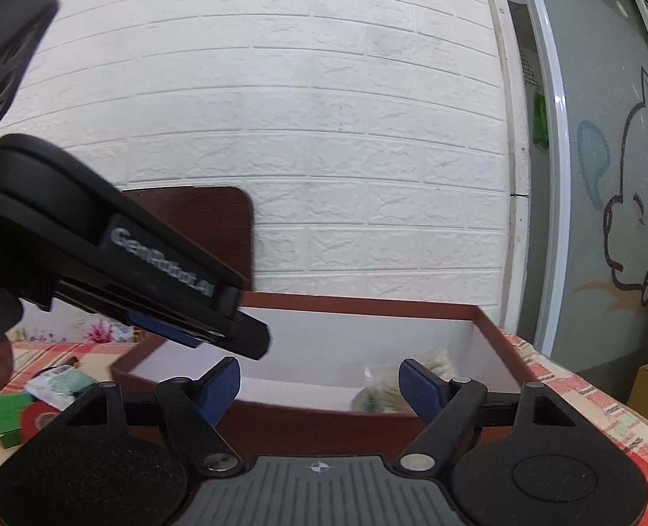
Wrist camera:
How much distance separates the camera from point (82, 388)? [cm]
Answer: Approximately 26.6 cm.
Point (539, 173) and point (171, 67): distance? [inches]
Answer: About 28.7 in, straight-line.
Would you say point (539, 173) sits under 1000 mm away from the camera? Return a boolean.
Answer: True
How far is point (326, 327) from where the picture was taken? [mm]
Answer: Point (326, 327) sits about 343 mm away.
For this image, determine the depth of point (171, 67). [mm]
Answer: Roughly 450 mm from the viewpoint.
